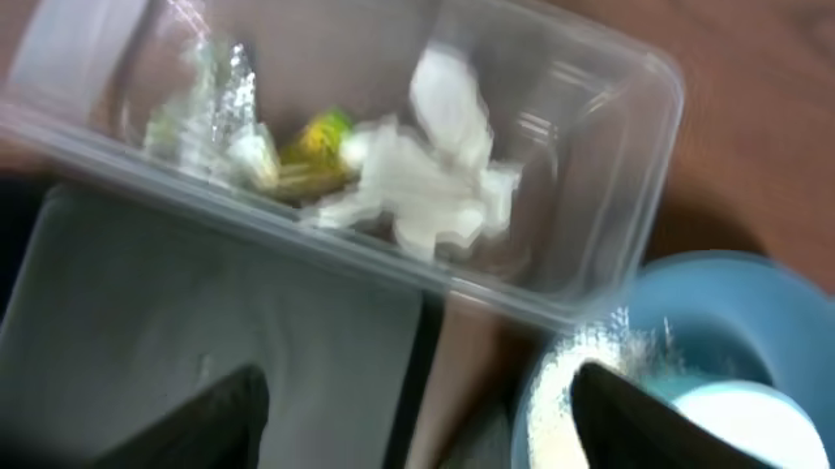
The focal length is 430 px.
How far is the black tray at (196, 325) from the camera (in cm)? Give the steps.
Actual size ≈ 25.3 cm
Opposite edges: (11, 302), (393, 417)
Apparent size = √((393 − 11)² + (417 − 302)²) = 399 px
Depth = focal length × actual size / apparent size = 430 × 25.3 / 399 = 27.3 cm
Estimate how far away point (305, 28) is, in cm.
28.8
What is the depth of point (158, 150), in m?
0.277
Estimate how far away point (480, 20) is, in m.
0.295
